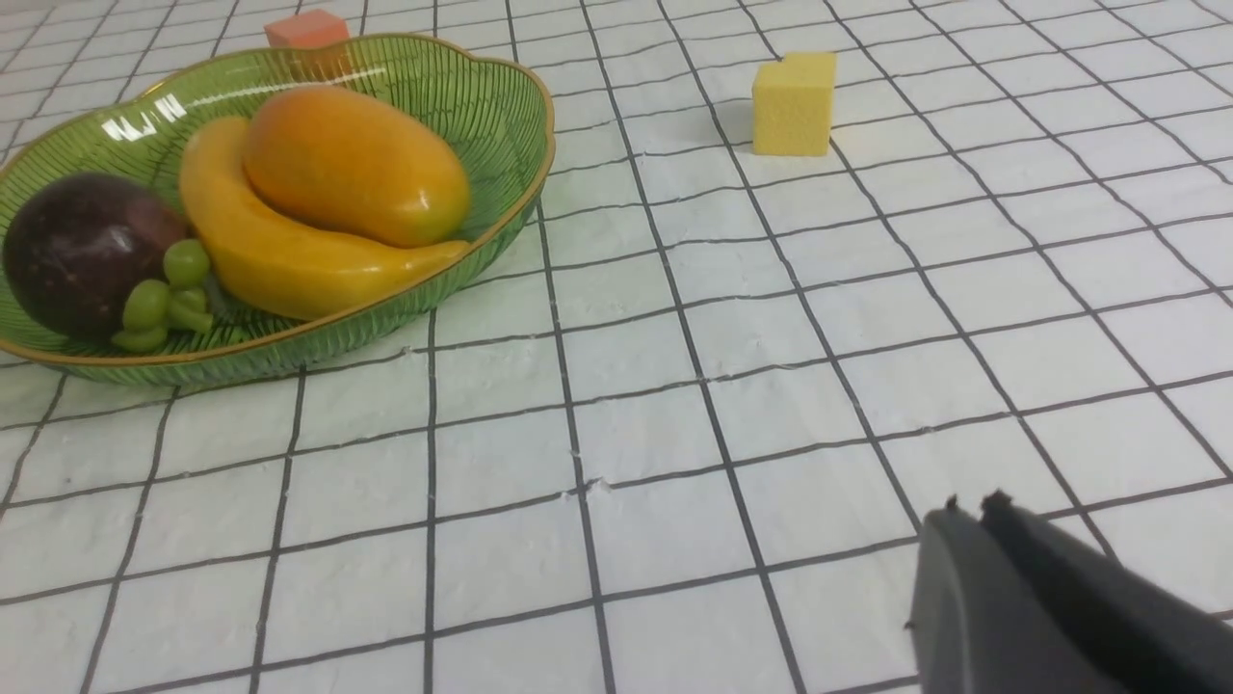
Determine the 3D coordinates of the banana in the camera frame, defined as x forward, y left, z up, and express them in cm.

(32.9, 12.4, 3.4)

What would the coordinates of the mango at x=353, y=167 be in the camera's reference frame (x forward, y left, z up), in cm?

(35.2, 11.3, 7.9)

